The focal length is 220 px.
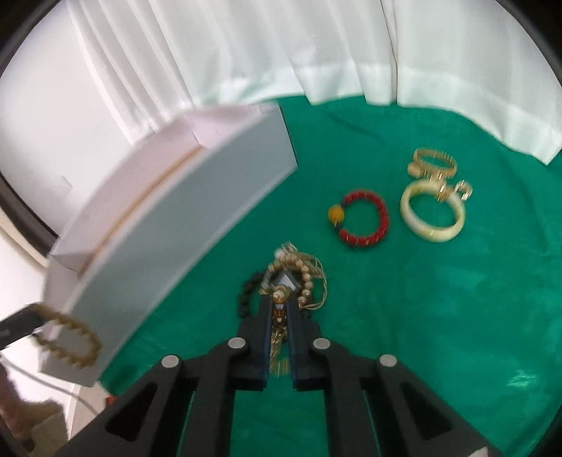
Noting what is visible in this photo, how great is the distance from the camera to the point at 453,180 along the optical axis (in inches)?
8.13

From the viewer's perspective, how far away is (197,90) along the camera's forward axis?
0.560 m

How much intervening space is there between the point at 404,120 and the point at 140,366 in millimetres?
564

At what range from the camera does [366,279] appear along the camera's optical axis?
0.186 m

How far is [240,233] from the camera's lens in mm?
262

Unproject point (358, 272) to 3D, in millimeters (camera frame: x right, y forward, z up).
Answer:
(74, 192, -30)

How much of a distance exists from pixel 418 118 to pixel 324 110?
200mm

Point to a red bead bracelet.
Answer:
[365,220]

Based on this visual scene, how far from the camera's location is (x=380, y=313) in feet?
0.536

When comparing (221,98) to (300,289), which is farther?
(221,98)

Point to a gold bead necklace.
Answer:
(279, 318)

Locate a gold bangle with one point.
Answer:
(434, 163)

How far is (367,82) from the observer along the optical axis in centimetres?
34.0

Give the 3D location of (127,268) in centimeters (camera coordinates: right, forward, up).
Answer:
(-15.8, 18.3, -2.9)

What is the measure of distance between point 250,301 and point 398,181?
227mm

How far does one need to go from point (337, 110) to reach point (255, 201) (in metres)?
0.286

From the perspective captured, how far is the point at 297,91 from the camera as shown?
481mm

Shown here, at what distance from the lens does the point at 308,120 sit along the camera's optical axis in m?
0.382

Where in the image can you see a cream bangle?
[434,214]

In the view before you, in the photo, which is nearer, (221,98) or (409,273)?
(409,273)

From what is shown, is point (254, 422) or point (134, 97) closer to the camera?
point (254, 422)

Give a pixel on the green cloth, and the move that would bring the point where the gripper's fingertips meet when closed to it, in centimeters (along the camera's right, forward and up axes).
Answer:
[422,299], offset (12.6, 2.6, -1.5)
